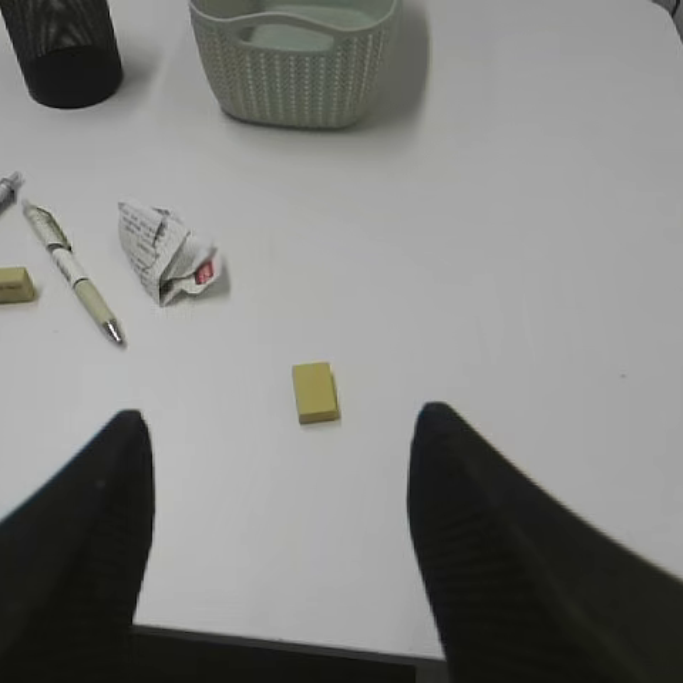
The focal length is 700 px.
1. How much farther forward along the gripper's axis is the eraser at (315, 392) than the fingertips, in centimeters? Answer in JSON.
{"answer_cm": 22.8}
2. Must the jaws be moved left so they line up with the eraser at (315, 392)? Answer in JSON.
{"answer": false}
